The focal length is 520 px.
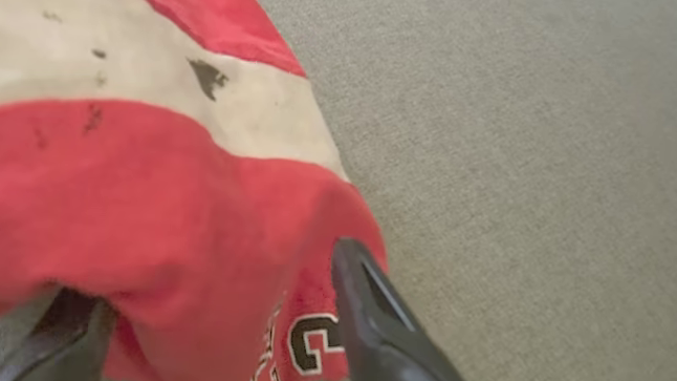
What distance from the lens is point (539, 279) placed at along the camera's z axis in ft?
0.827

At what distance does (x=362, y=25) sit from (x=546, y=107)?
11.8cm

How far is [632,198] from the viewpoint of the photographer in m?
0.312

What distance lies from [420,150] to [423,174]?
16 mm

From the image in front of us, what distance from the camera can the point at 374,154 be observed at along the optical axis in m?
0.256

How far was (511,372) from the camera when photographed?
22.0cm

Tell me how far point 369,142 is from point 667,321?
6.09 inches

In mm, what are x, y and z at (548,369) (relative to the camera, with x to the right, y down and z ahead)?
(80, 70, 228)

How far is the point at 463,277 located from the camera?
236 mm

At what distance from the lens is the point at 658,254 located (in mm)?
294

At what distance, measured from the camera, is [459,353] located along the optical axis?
21.5cm

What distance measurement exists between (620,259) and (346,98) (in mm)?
150

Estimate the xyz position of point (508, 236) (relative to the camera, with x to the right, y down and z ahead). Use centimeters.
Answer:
(7.5, 2.1, 25.9)

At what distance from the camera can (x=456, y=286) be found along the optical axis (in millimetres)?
232

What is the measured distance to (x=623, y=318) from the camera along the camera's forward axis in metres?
0.260

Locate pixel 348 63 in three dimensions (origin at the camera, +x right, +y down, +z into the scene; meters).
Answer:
(0.005, -0.069, 0.288)
